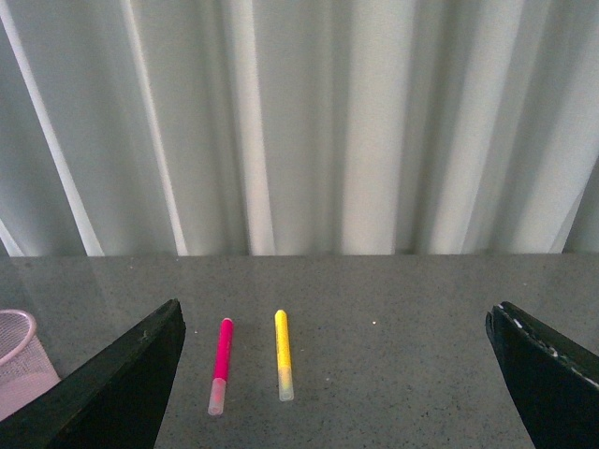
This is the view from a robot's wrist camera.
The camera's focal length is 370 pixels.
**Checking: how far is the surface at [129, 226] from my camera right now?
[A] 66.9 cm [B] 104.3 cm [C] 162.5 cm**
[A] 66.9 cm

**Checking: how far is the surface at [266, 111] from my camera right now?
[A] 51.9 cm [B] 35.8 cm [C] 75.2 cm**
[A] 51.9 cm

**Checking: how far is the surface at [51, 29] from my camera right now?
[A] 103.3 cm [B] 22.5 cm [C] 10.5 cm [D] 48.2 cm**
[D] 48.2 cm

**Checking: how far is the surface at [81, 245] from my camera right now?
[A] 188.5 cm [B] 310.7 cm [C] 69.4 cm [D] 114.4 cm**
[C] 69.4 cm

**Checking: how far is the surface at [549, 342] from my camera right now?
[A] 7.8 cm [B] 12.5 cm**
[A] 7.8 cm

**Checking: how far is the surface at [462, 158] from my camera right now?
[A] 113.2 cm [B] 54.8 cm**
[B] 54.8 cm

